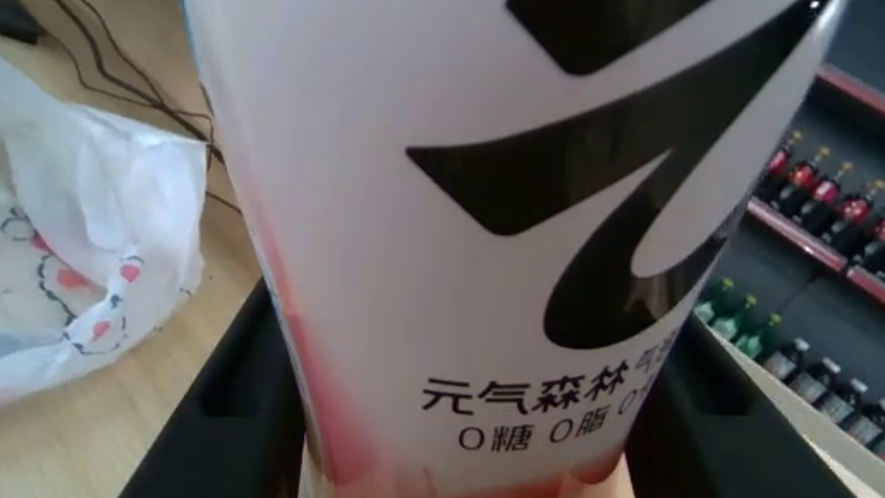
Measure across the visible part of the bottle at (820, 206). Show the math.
Actual span: about 21.3 cm
Edge pixels: (804, 228), (851, 167)
Span in the image = sqrt((851 - 804)^2 + (228 - 167)^2) = 77 px
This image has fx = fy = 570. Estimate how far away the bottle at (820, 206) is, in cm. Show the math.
Distance = focal length * actual span / span in the image = 570 * 21.3 / 77 = 157.7 cm
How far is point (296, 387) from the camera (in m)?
0.09
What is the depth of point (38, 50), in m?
0.59
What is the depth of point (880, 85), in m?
1.60
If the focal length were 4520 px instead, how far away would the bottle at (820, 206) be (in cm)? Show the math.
Distance = focal length * actual span / span in the image = 4520 * 21.3 / 77 = 1250.3 cm
